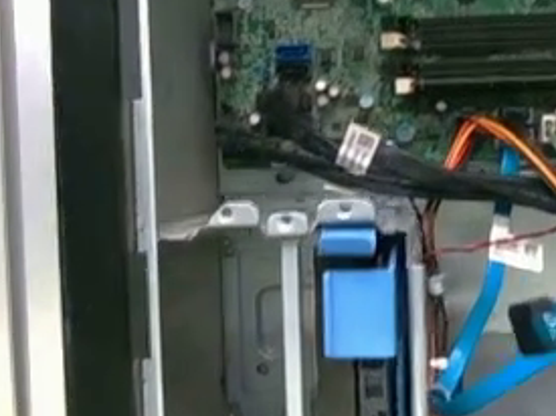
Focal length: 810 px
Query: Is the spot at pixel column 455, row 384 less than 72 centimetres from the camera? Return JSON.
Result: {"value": true}
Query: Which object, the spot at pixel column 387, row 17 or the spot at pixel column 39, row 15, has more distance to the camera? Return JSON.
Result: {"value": "spot at pixel column 39, row 15"}
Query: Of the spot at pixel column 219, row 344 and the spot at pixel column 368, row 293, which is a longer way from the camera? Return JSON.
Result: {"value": "spot at pixel column 219, row 344"}
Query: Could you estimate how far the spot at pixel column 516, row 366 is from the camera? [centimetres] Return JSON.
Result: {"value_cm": 27.9}
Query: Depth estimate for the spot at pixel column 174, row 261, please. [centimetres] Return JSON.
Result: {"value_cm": 33.4}
